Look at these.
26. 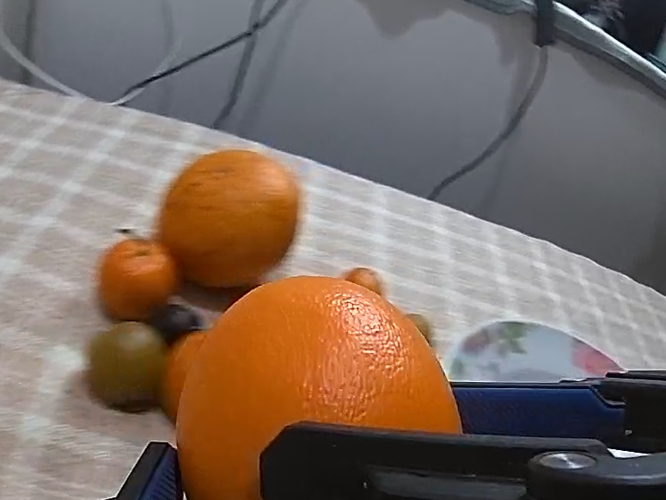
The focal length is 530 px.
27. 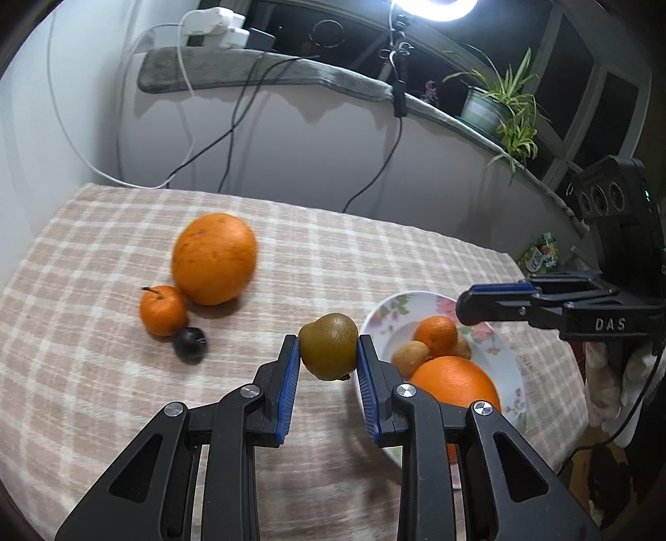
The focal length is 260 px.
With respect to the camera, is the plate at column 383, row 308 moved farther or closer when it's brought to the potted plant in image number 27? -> farther
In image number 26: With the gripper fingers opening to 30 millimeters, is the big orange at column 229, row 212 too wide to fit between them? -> yes
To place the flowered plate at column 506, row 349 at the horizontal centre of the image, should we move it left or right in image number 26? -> left
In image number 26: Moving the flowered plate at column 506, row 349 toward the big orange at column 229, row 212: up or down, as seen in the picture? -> up
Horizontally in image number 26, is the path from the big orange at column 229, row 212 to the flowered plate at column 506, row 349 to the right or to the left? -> right
